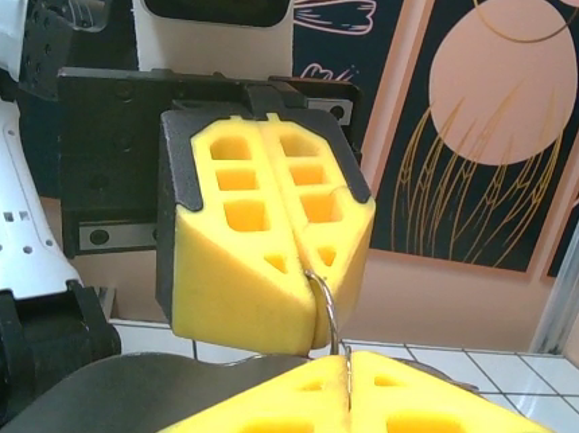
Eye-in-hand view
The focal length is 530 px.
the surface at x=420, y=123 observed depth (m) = 0.738
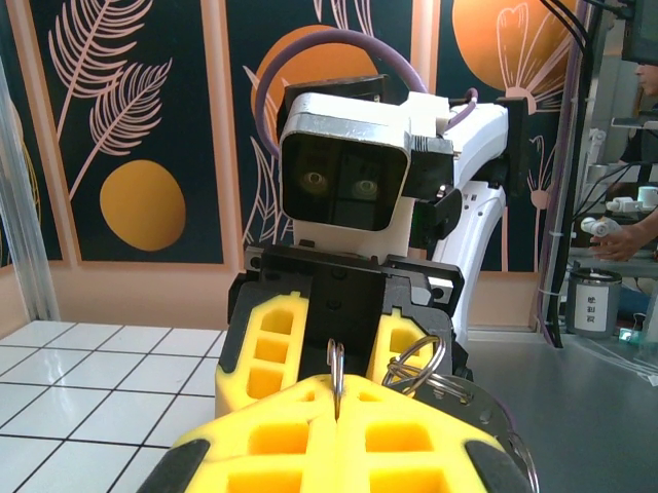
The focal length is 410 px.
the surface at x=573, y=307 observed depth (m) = 0.717
